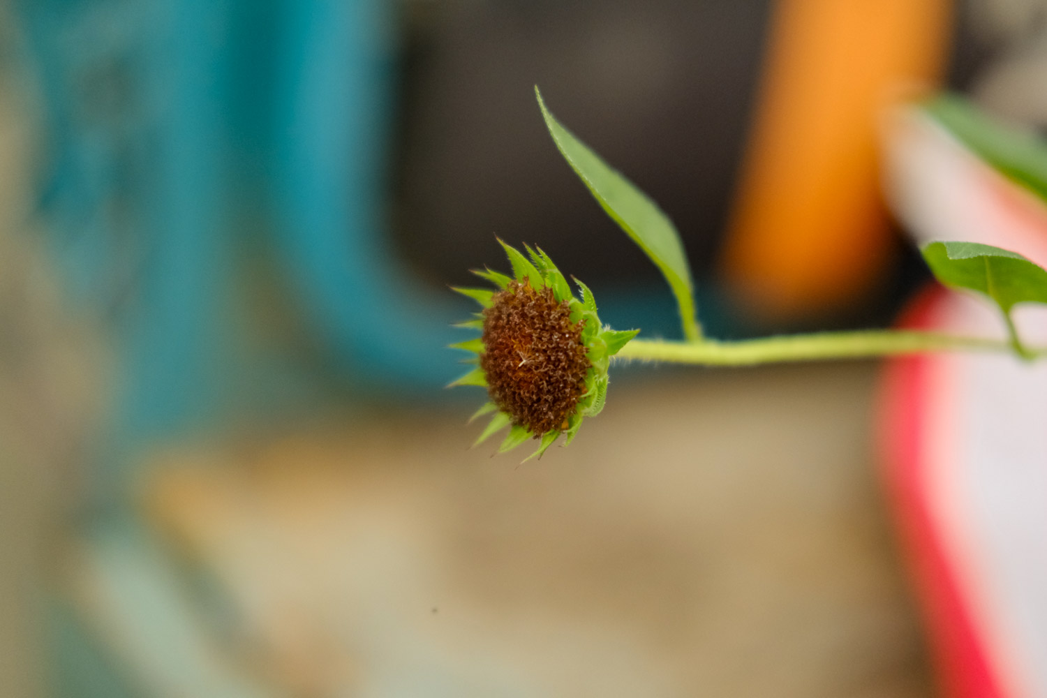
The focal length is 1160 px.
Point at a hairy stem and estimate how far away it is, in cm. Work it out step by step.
Location: (805, 348)
Endpoints: (617, 354), (1041, 352)
Size in the image = √((1041 − 617)² + (354 − 352)²) = 424 px
Actual size ≈ 6.2 cm
Distance = focal length × actual size / size in the image = 1160 × 6.2 / 424 = 17.0 cm
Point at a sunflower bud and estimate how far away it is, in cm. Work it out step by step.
Location: (537, 352)
Endpoints: (527, 246), (548, 447)
Size in the image = √((548 − 527)² + (447 − 246)²) = 202 px
Actual size ≈ 2.5 cm
Distance = focal length × actual size / size in the image = 1160 × 2.5 / 202 = 14.4 cm
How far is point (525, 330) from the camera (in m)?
0.146
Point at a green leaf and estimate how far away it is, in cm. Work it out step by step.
Location: (632, 217)
Endpoints: (534, 89), (699, 338)
Size in the image = √((699 − 534)² + (338 − 89)²) = 299 px
Actual size ≈ 4.4 cm
Distance = focal length × actual size / size in the image = 1160 × 4.4 / 299 = 17.1 cm
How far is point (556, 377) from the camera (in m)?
0.143
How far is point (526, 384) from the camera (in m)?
0.142
